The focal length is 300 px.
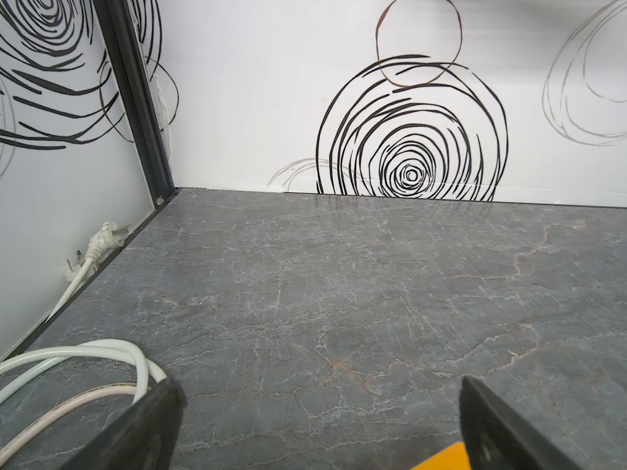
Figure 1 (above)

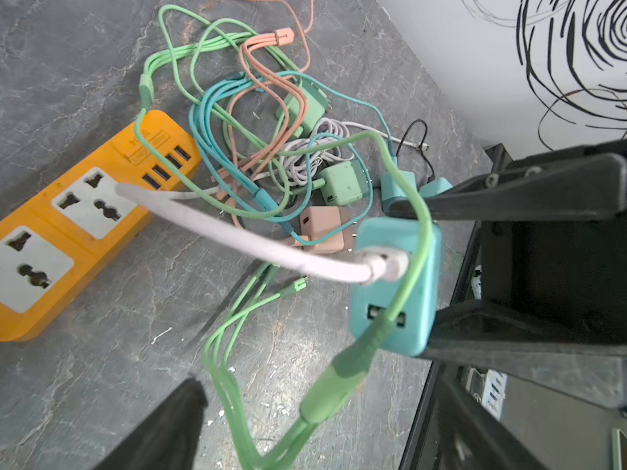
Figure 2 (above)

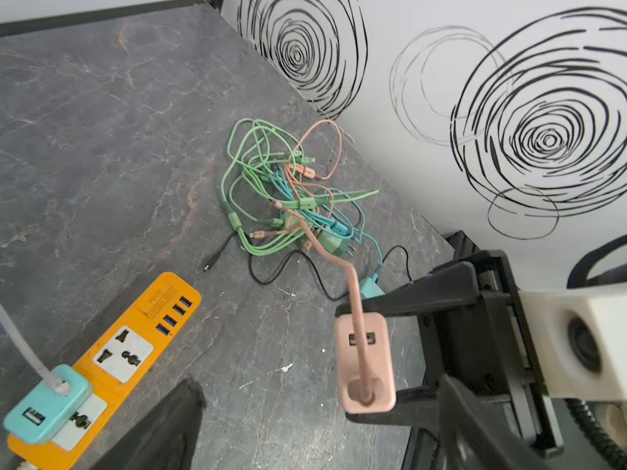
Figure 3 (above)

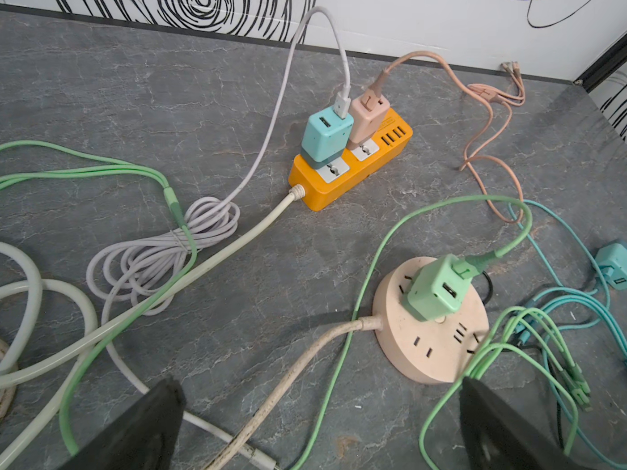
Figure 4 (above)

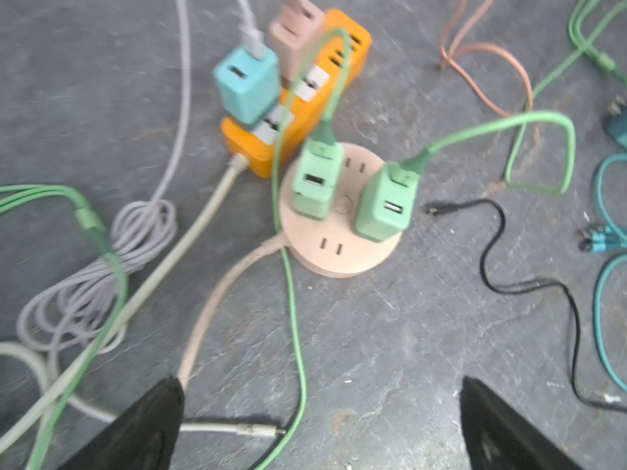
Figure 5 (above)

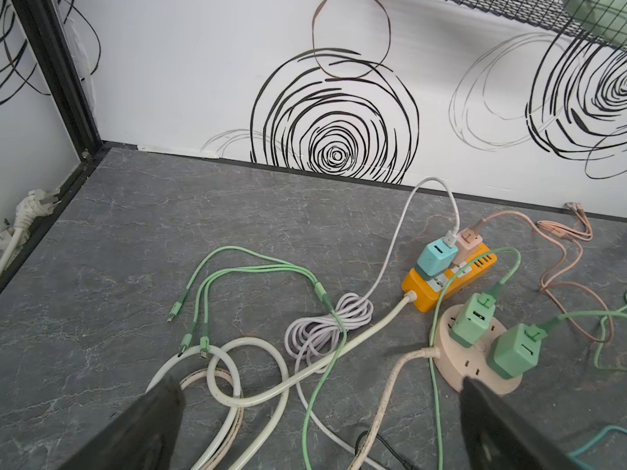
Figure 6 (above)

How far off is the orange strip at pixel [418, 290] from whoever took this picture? 39.7cm
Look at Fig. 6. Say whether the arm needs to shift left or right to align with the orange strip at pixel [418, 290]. right
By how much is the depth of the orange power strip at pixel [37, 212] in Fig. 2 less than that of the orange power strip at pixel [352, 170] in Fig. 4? 13.5cm
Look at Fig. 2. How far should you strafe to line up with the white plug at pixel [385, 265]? right: 2.1cm
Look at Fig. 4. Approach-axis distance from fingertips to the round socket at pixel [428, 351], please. 11.2cm
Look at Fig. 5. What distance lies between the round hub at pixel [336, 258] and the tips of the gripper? 13.2cm
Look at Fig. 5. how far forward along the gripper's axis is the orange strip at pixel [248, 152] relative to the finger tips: 17.1cm
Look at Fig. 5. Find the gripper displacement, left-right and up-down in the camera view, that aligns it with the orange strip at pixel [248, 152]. left: 5.4cm, then up: 2.7cm
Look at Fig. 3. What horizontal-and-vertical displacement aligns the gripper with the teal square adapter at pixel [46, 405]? left: 18.0cm, then down: 10.2cm
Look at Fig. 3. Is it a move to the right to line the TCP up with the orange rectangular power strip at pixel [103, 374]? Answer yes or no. no
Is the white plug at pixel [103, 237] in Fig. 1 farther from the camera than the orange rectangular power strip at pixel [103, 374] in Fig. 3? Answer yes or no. yes
